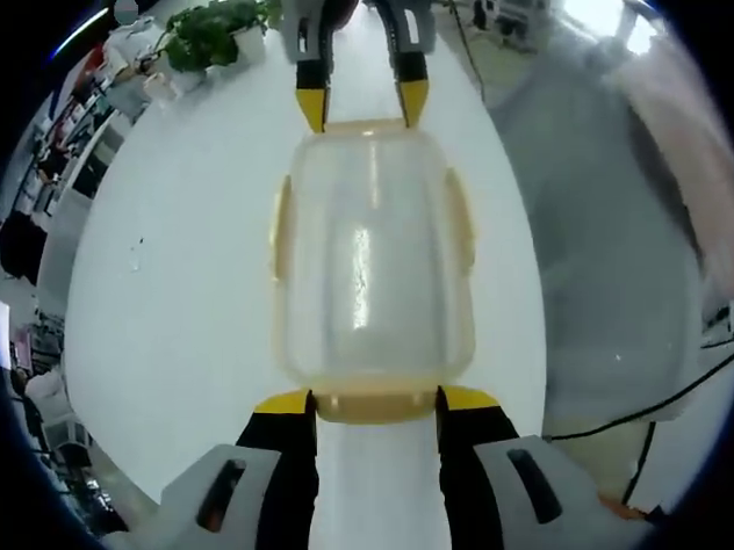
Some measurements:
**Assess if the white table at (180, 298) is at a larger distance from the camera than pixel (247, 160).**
No

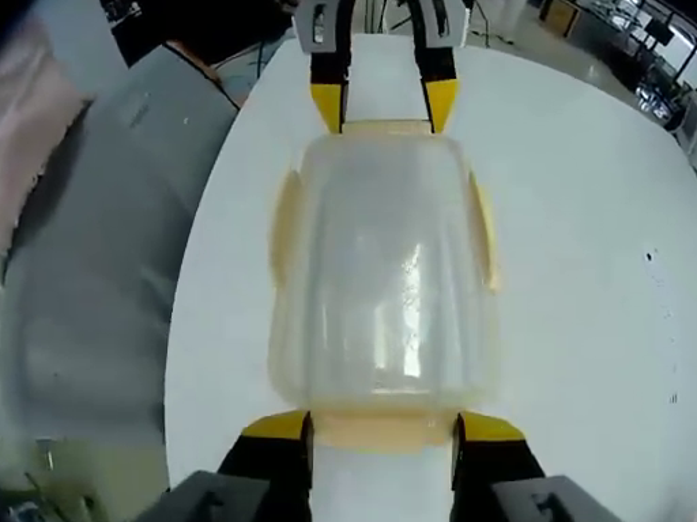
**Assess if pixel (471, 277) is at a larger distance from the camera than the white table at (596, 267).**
No

